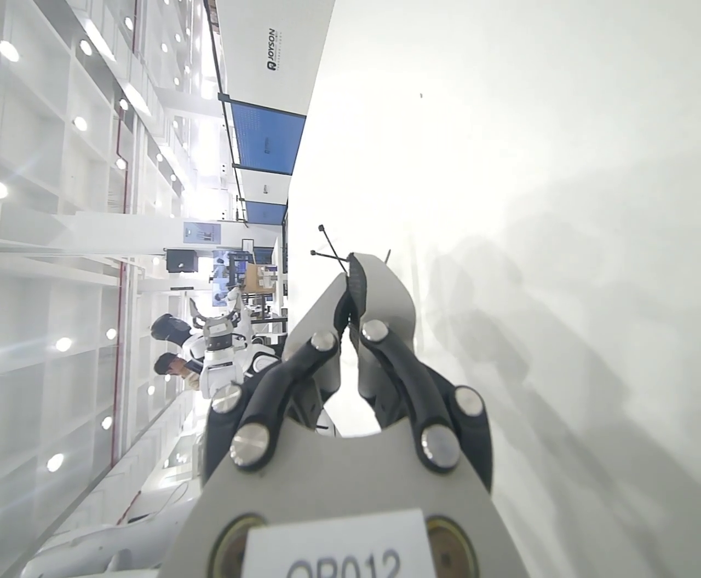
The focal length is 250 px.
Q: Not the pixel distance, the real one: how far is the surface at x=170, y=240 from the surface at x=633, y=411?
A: Roughly 170.8in.
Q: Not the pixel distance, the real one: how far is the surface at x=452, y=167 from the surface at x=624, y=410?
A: Roughly 4.3in.
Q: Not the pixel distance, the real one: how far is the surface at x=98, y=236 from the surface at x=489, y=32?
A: Roughly 174.9in.
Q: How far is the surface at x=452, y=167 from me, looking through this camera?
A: Roughly 4.8in.
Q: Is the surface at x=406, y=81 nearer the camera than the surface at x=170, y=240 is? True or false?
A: True.
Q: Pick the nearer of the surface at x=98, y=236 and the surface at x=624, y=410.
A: The surface at x=624, y=410.
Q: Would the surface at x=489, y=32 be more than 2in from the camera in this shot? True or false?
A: True.
